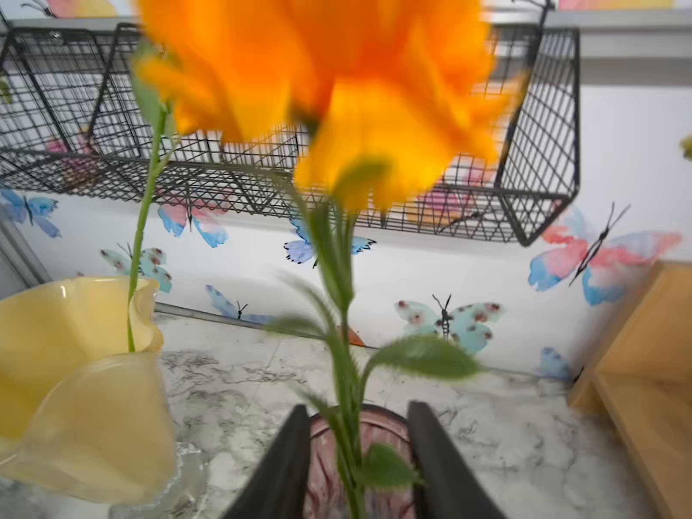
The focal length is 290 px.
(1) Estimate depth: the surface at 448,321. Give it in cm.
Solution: 43.3cm
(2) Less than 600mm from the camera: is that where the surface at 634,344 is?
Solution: yep
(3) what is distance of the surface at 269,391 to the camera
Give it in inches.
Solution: 16.4in
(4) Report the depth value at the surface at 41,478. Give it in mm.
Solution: 179mm
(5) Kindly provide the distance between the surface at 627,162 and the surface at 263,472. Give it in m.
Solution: 0.414m
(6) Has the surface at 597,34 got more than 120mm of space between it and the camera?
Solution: yep
